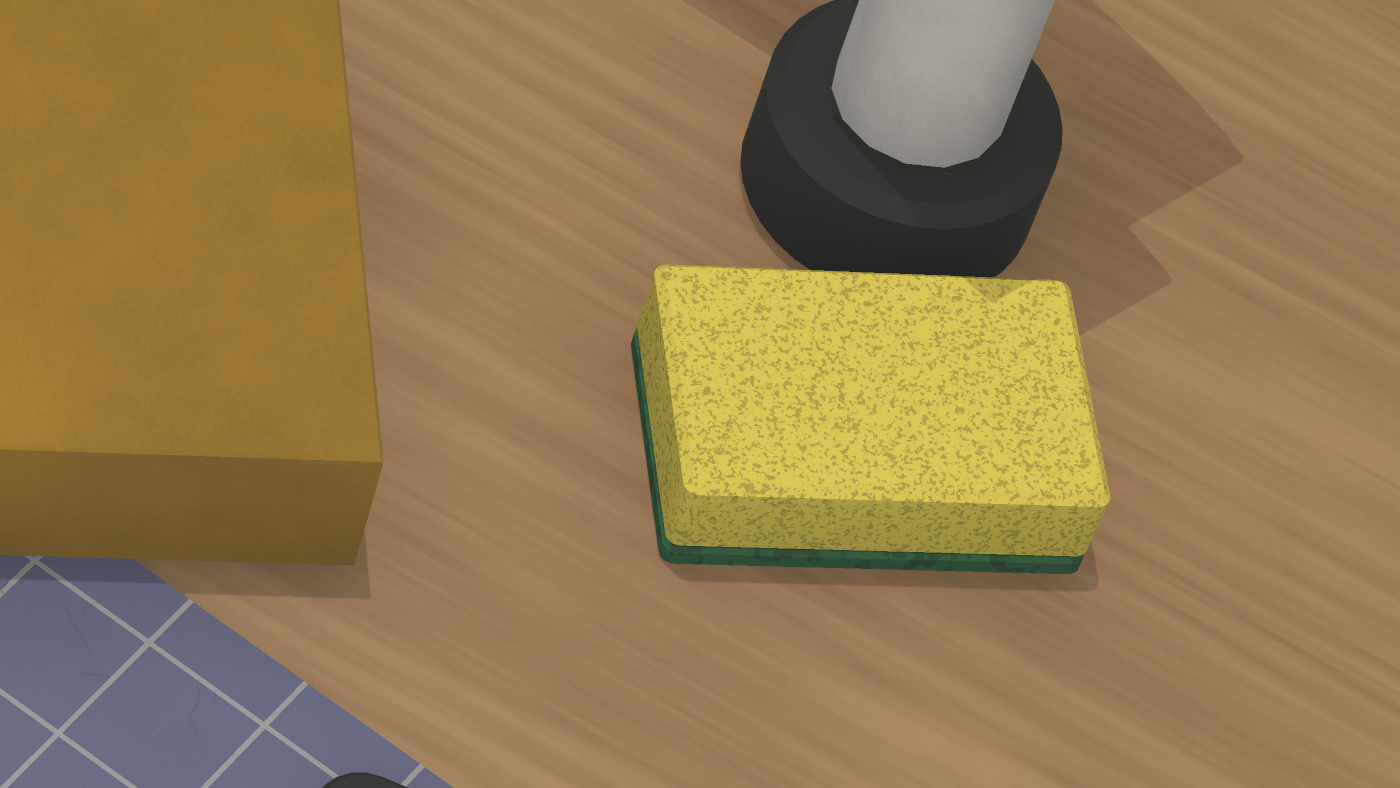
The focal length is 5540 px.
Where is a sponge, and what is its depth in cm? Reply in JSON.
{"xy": [867, 421], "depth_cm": 121.5}
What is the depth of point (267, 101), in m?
1.216
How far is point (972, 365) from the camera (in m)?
1.231
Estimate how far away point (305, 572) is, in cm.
119.5
